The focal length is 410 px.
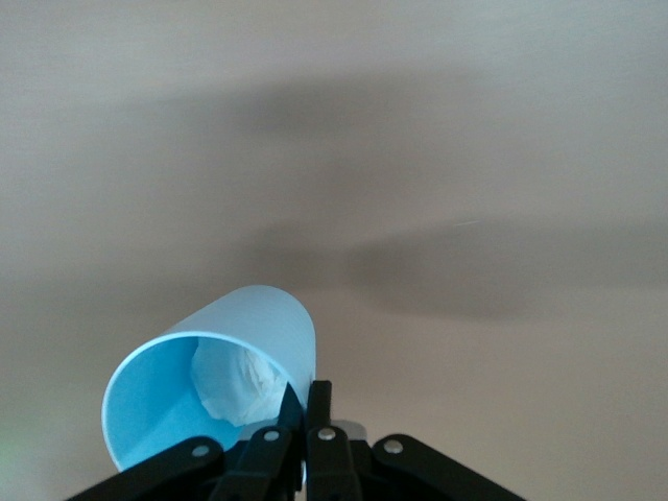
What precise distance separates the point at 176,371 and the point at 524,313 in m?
0.218

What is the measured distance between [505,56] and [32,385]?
51.9 centimetres

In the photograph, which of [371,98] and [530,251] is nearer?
[371,98]

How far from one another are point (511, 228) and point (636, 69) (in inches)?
3.89

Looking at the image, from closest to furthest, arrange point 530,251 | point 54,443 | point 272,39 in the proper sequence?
point 272,39 → point 530,251 → point 54,443

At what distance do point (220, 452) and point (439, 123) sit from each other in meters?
0.196

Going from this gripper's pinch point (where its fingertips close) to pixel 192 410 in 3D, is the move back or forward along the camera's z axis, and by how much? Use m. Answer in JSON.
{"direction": "forward", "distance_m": 0.032}

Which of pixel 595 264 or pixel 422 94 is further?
pixel 595 264

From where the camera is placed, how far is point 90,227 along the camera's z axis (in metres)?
0.313

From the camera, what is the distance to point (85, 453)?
458 mm

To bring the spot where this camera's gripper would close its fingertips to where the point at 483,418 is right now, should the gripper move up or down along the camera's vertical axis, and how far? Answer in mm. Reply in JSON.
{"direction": "down", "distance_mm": 72}

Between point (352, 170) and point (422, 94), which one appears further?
point (352, 170)

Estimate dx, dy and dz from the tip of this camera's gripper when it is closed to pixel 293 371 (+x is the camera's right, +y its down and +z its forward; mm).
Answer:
(-4, -17, -20)

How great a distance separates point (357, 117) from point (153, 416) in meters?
0.187

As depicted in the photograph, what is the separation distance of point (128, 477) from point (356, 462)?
0.058m

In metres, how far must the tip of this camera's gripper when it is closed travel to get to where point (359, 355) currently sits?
0.155

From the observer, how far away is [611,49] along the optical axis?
19.7 cm

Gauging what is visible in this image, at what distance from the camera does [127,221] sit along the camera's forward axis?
30.3 cm

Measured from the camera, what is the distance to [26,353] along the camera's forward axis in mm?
398

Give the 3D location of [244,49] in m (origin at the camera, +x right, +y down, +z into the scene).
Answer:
(-0.053, -0.117, 0.232)

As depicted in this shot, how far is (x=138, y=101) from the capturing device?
0.850 feet

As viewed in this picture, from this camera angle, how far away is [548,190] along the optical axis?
23.2 centimetres

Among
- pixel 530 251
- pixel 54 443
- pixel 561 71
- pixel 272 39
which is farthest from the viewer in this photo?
pixel 54 443

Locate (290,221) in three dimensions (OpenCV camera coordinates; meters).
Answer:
(-0.031, -0.021, 0.276)

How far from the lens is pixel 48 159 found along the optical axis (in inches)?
11.51

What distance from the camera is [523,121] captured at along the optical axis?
21.9cm

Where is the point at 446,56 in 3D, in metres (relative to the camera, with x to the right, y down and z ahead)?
(0.058, -0.104, 0.213)
